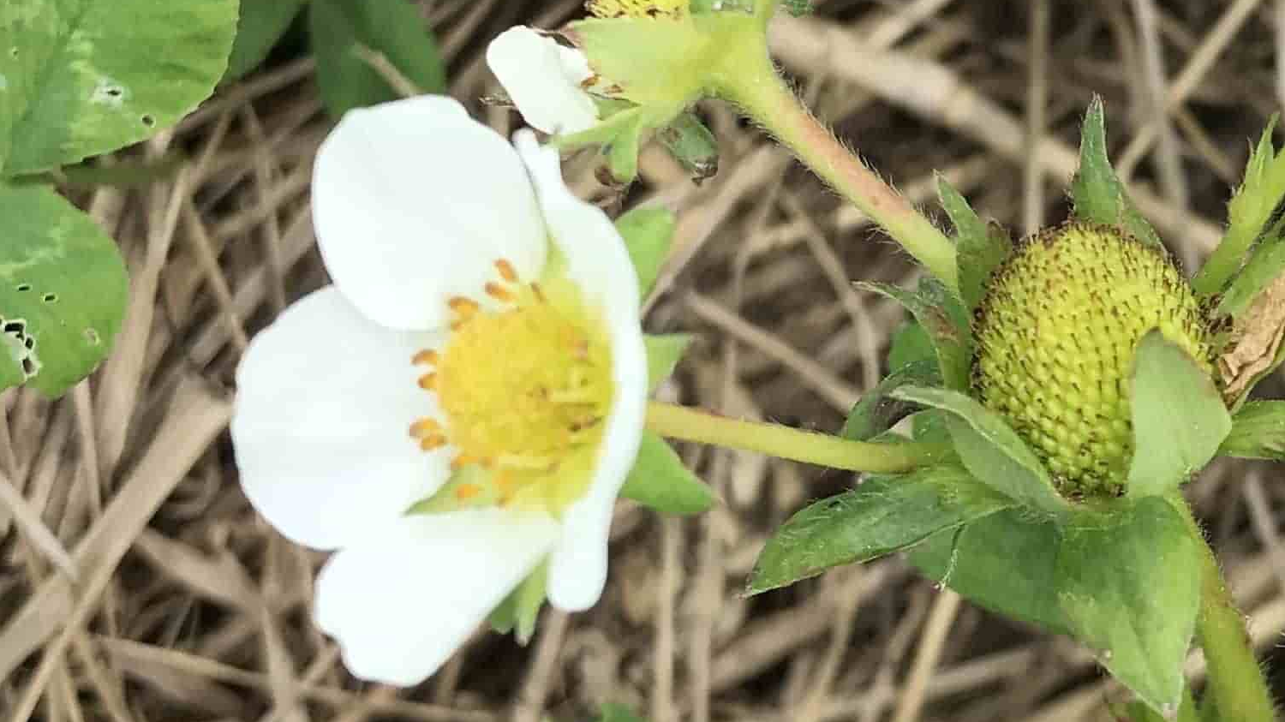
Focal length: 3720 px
> What is the distance between the camera and the green unripe strawberry @ (1078,347), in cm? Return JSON.
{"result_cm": 15.3}
> Camera distance of the surface at (159,665), in cm? Return JSON.
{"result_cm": 22.8}
> How far is the surface at (131,704) from where the picture was taken, in cm? Return JSON.
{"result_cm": 22.9}
> The surface at (443,283) — depth, in cm? Return JSON.
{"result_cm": 16.4}
